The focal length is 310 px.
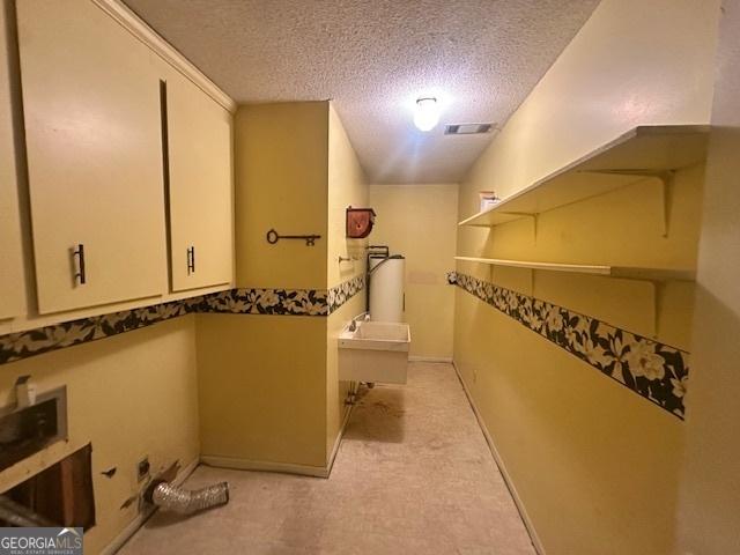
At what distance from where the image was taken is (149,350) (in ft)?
5.30

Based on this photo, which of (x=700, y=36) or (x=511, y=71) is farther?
(x=511, y=71)

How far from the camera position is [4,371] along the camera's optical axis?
1.03 m

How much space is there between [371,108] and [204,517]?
8.09 feet

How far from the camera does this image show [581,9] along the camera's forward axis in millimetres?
1105

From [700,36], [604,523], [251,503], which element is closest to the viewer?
[700,36]

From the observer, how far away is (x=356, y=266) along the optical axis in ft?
9.86

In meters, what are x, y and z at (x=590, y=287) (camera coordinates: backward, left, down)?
(-1.11, -0.80, 0.04)

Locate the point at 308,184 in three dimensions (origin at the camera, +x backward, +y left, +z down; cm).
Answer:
(-182, 37, -55)

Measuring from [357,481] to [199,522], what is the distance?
0.85 meters

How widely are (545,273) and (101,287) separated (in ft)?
5.88

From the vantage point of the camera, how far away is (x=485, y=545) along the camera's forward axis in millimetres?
1481

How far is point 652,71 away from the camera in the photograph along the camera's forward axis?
32.9 inches

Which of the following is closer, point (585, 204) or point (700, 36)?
point (700, 36)

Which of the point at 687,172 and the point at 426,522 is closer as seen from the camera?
the point at 687,172

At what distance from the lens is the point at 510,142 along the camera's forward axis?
199 centimetres

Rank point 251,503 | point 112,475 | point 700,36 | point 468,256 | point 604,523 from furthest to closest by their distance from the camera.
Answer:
point 468,256
point 251,503
point 112,475
point 604,523
point 700,36

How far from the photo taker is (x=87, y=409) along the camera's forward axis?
1.30 meters

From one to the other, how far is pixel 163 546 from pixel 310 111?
235cm

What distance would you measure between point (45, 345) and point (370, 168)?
282 cm

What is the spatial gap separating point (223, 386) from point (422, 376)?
220 centimetres

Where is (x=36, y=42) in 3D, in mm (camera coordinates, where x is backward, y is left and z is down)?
(-850, 922, -651)

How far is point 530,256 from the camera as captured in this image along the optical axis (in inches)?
64.7
